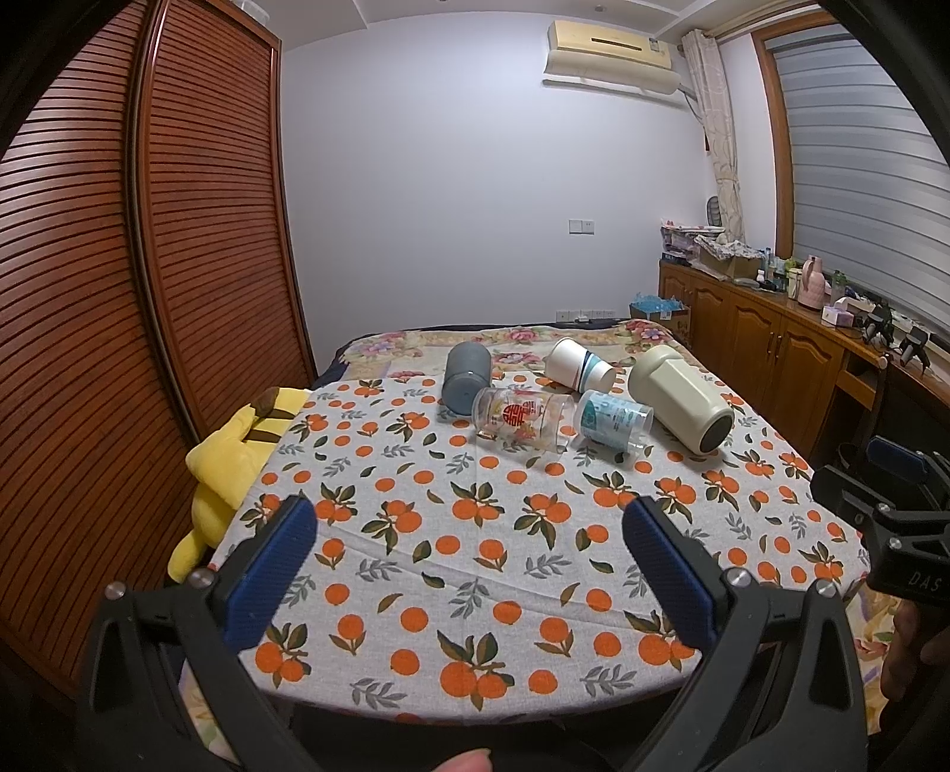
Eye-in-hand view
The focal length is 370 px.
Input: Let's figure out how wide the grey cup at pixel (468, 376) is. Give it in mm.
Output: Approximately 62 mm.
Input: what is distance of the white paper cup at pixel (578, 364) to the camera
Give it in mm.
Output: I'd say 495 mm.
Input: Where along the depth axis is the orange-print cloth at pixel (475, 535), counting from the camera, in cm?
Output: Estimated at 30.5 cm.
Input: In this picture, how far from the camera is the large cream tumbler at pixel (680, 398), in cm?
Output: About 37.8 cm from the camera.
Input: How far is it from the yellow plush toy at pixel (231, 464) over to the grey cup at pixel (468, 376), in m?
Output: Best guess: 0.423 m.
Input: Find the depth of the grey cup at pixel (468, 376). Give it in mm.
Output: Maybe 458 mm.
